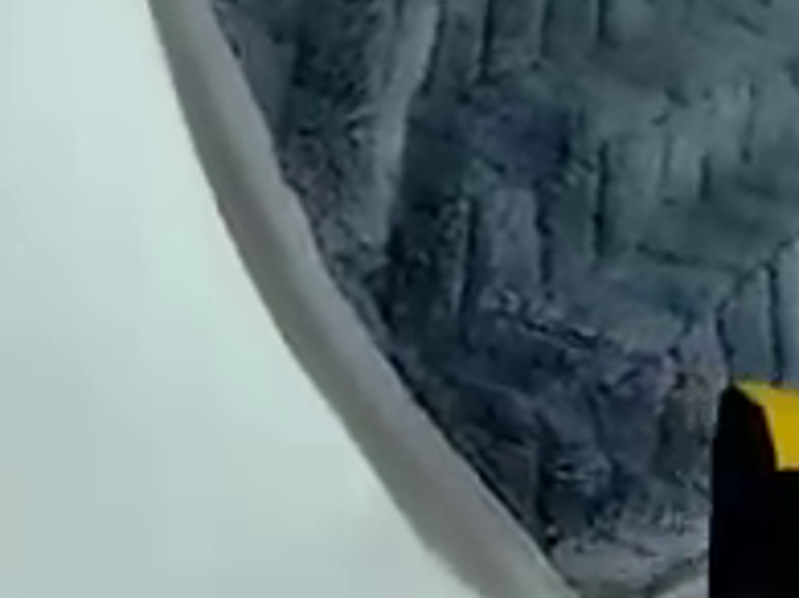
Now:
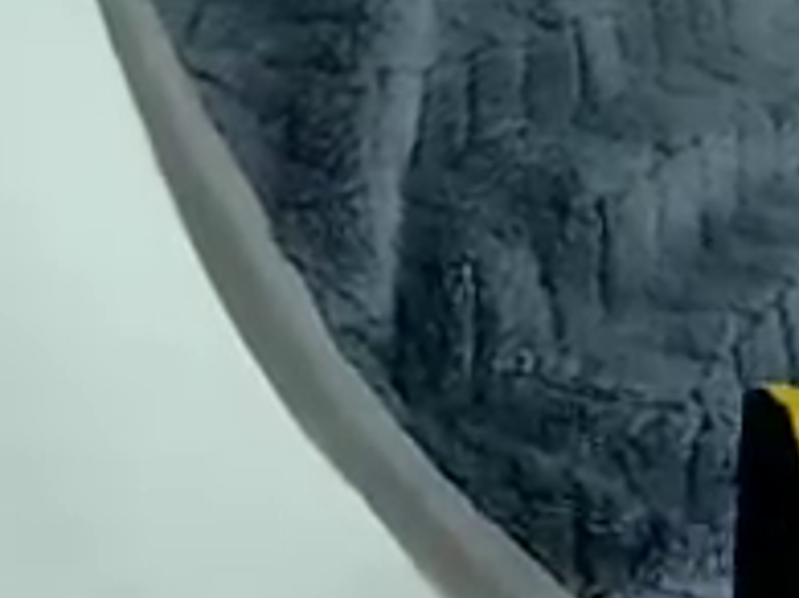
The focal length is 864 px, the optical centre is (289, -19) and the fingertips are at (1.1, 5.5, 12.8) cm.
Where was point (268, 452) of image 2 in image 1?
[256, 374]
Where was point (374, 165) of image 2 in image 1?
[382, 95]
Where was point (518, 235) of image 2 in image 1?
[520, 174]
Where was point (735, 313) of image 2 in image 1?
[725, 271]
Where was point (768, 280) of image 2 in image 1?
[763, 240]
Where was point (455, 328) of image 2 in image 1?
[446, 263]
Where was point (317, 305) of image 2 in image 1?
[314, 232]
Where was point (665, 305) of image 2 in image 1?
[657, 256]
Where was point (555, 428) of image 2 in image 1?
[533, 371]
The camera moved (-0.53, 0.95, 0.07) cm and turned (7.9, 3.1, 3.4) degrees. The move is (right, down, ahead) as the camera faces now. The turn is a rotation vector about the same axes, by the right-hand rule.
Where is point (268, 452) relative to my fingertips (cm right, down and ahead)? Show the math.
Same point in image 1: (256, 374)
Lens distortion: too large to triangulate
Depth by eye ≈ 13.5 cm
Right of the camera ≈ -0.4 cm
Down from the camera ≈ 8.2 cm
Offset = (right, down, depth) - fingertips = (-0.4, 8.2, 13.5) - (1.1, 5.5, 12.8) = (-1.5, 2.7, 0.7) cm
Between the fingers? no
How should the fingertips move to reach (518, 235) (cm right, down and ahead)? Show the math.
Same point in image 1: (520, 174)
Lens distortion: too large to triangulate
Depth by eye ≈ 17.1 cm
Right of the camera ≈ 4.8 cm
Down from the camera ≈ 5.3 cm
Offset = (right, down, depth) - fingertips = (4.8, 5.3, 17.1) - (1.1, 5.5, 12.8) = (3.7, -0.2, 4.3) cm
Between the fingers? no
